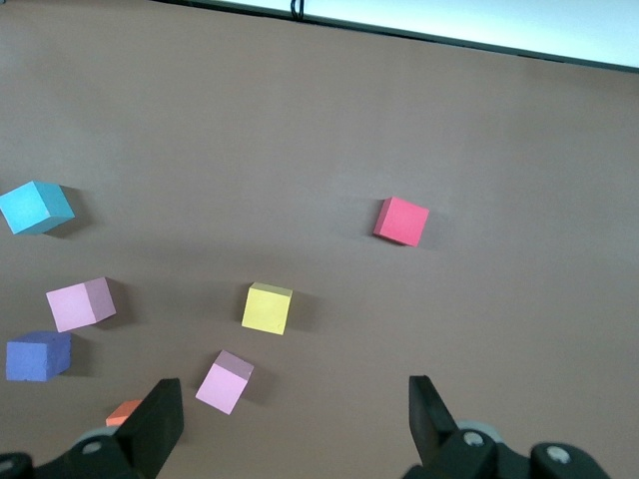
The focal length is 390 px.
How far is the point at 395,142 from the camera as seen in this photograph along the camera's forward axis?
0.624m

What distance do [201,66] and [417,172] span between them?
38.7 centimetres

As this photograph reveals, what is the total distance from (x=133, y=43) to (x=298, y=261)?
43.7cm

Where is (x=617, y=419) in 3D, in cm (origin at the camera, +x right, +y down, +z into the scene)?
(50.2, 30.3, 65.0)

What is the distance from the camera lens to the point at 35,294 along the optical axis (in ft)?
2.060

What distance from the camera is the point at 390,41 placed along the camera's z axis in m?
0.616

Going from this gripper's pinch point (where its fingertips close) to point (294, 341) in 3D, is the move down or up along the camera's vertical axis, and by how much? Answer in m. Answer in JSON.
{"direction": "down", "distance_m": 0.106}

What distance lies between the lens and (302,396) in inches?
25.24

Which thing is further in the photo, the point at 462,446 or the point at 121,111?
the point at 121,111

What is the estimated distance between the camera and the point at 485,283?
0.636 meters

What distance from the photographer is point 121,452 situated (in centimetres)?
10.1

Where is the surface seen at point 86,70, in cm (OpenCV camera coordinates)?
(-37.6, -27.3, 61.1)

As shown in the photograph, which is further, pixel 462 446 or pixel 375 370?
pixel 375 370

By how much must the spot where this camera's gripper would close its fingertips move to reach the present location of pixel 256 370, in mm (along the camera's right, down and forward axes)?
(-98, 155, 475)

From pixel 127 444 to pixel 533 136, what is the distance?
693mm

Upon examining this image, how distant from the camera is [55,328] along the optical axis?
2.071 feet

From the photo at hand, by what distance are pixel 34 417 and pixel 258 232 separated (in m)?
0.485

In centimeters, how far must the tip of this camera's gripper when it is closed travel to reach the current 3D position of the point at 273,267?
47.2

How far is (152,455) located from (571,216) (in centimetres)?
70.0

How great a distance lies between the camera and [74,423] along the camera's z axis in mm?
638

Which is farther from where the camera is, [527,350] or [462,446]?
[527,350]

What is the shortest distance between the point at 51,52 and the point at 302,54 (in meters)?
0.398

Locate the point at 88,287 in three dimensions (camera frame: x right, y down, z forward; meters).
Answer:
(-0.351, 0.071, 0.578)

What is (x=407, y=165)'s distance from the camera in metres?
0.626

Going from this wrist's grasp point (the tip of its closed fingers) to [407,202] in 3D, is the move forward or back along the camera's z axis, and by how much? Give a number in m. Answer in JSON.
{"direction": "forward", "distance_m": 0.402}
